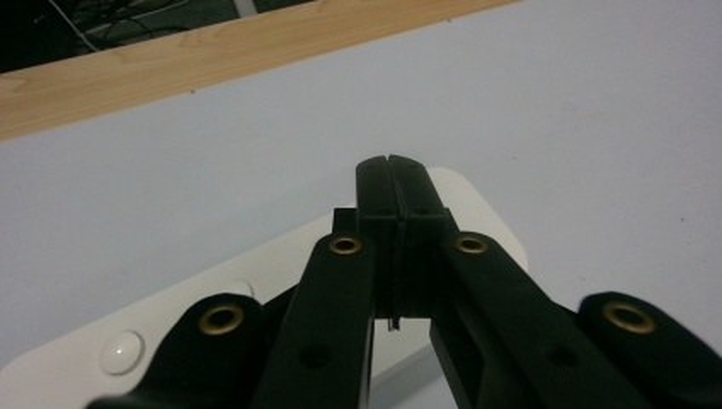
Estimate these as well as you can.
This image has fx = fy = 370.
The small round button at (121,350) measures 0.014 m across.
